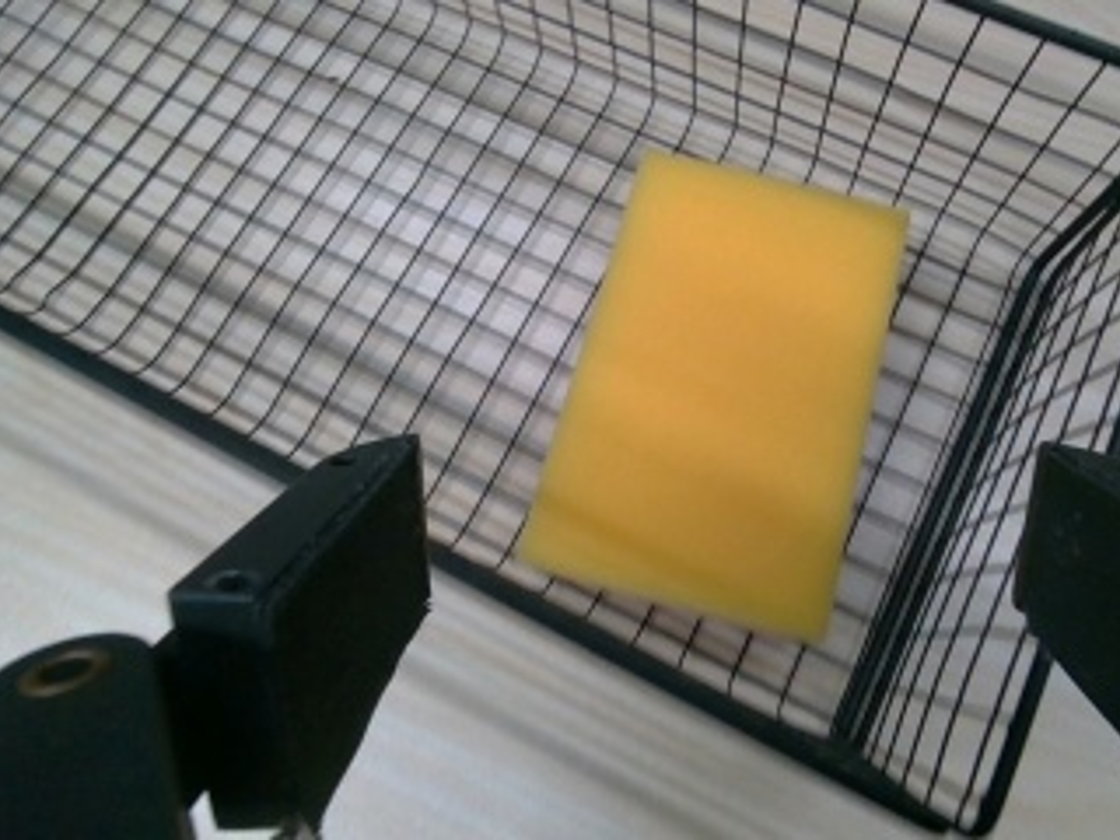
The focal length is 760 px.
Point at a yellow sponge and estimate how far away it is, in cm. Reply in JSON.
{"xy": [691, 512], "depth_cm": 16.4}
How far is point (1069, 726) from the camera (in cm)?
18.2
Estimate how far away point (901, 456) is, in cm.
20.0
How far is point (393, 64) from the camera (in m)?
0.240
